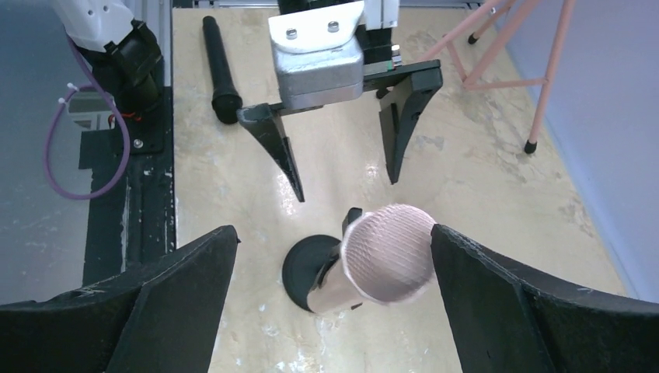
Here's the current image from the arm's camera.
Question: Estimate how far from the lens the spot at pixel (470, 335) is.
Answer: 10.7 cm

Question: How far away from the viewer does the spot at pixel (431, 162) sit?
Answer: 60.2 cm

Question: Depth reading at the spot at pixel (377, 218)?
Answer: 16.0 cm

Question: distance camera the spot at pixel (502, 75)
Answer: 72.5 cm

